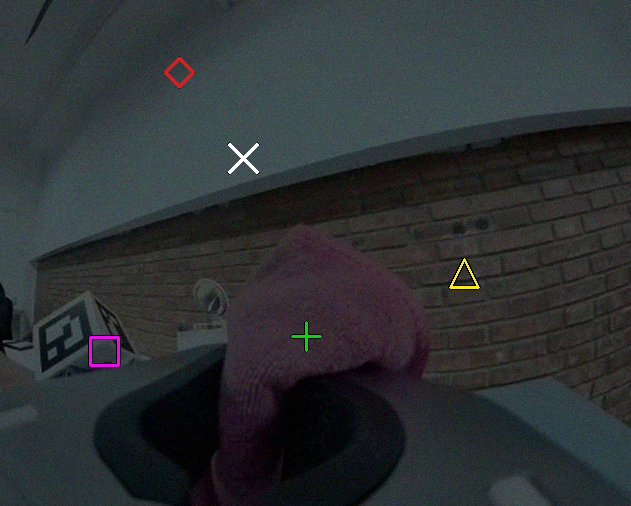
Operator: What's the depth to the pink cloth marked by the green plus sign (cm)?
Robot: 6
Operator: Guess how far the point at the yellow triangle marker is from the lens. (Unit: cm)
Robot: 61
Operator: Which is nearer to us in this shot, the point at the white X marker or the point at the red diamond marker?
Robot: point at the white X marker
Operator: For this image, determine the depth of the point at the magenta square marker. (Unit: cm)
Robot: 12
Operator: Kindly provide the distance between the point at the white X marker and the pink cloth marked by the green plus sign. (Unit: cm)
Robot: 78
